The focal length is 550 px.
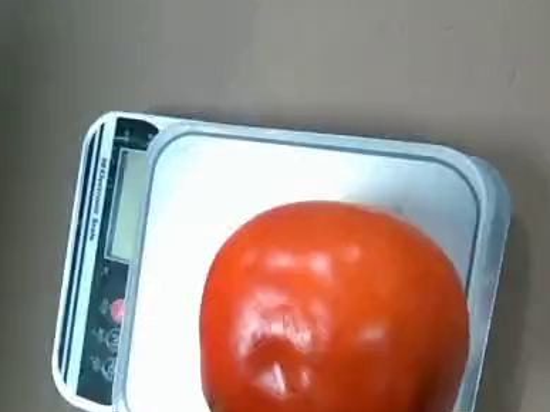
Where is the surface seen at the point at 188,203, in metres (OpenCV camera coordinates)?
(-0.036, -0.001, 0.235)

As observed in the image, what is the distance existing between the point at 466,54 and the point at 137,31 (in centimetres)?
17.0

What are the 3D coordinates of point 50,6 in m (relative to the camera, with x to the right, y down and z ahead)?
(-0.126, -0.112, 0.324)

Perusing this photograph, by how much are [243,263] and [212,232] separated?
75mm

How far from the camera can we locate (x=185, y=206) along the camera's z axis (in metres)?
0.23

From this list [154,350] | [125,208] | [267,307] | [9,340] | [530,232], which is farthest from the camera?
[9,340]

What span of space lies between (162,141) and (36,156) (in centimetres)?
11.9

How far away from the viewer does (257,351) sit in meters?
0.15

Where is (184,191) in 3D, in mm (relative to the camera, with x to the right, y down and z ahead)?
(-38, -6, 236)

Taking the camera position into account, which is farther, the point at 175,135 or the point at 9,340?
the point at 9,340

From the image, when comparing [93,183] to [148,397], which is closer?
[148,397]

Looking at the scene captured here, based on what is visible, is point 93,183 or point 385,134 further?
point 93,183

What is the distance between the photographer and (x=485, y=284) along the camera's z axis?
193 mm

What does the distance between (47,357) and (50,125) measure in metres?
0.13

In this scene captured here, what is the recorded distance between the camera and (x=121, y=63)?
0.987 feet

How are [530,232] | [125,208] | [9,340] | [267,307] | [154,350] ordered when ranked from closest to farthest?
[267,307] → [530,232] → [154,350] → [125,208] → [9,340]

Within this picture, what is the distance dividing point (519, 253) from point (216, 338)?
129 mm

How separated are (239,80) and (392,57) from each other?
0.07 metres

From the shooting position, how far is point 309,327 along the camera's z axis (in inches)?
5.65

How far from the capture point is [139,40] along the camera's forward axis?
0.30m

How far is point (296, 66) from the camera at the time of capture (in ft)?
0.85

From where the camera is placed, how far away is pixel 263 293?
15.0cm

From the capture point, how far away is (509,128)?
0.22 metres
